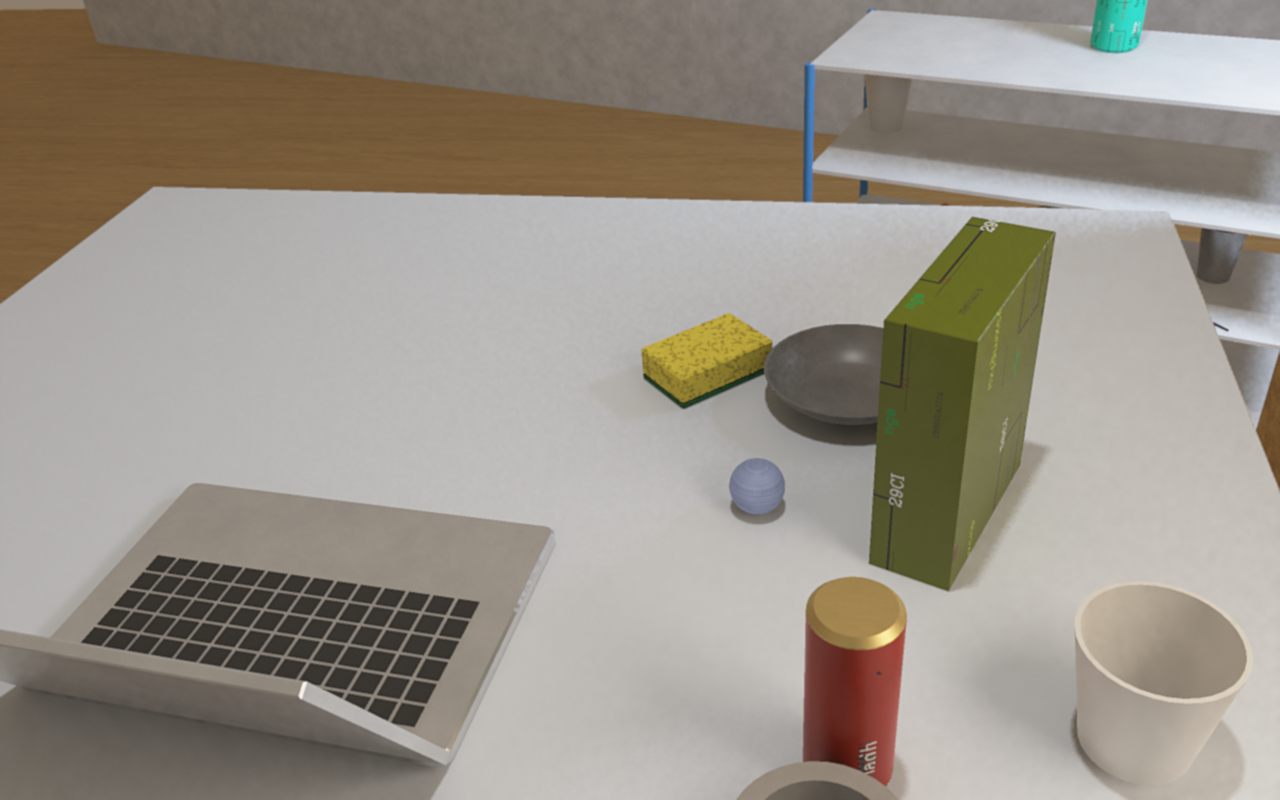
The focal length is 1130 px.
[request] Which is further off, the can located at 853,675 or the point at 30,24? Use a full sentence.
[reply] In this photo, of the can located at 853,675 and the point at 30,24, the more distant one is the point at 30,24.
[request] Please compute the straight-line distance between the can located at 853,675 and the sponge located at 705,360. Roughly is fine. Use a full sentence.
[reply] The straight-line distance between the can located at 853,675 and the sponge located at 705,360 is 44 cm.
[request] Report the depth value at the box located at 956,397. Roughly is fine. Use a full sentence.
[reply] By my estimate, the box located at 956,397 is 70 cm from the camera.
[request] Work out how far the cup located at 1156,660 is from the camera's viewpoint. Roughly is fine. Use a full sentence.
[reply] By my estimate, the cup located at 1156,660 is 68 cm from the camera.
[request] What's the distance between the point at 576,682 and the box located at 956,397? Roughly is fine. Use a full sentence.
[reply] Between the point at 576,682 and the box located at 956,397, the distance is 31 cm.
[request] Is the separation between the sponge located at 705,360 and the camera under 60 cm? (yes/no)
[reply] No.
